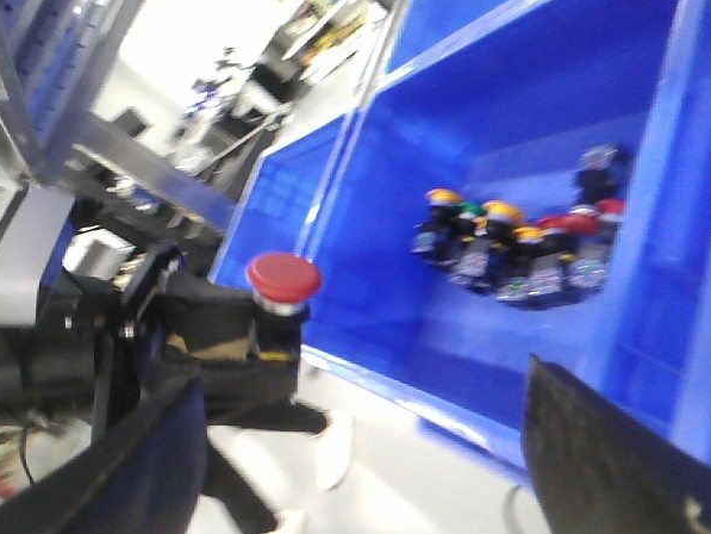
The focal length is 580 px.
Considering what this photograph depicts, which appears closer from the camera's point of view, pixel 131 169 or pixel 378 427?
pixel 378 427

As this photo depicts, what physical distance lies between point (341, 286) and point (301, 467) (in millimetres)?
264

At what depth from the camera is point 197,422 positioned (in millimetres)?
111

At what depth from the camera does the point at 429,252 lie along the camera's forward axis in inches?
25.35

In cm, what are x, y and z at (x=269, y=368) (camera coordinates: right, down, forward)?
(-4.3, 5.1, 29.7)

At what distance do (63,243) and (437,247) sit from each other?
1.395 ft

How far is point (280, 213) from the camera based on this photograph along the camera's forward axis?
44.23 inches

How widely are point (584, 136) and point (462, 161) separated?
175 mm

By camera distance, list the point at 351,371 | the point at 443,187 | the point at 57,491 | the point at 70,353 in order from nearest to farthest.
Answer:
the point at 57,491, the point at 70,353, the point at 351,371, the point at 443,187

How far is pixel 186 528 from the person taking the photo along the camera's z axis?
0.106 metres

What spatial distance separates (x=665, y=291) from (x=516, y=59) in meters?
0.304

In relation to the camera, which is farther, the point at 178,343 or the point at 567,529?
the point at 178,343

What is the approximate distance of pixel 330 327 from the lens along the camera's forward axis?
656 mm

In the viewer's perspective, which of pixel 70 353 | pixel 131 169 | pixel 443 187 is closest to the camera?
pixel 70 353

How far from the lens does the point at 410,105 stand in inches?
26.28

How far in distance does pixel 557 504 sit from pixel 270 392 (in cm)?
21.5

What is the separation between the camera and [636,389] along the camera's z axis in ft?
0.901

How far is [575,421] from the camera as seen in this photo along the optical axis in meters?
0.092

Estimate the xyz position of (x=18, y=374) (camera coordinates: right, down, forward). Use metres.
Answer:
(-0.162, 0.052, 0.285)

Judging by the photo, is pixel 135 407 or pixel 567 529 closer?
pixel 567 529

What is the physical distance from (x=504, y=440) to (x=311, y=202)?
88.8 cm

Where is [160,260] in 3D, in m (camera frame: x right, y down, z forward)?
(-0.114, -0.004, 0.342)

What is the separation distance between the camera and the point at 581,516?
0.304ft
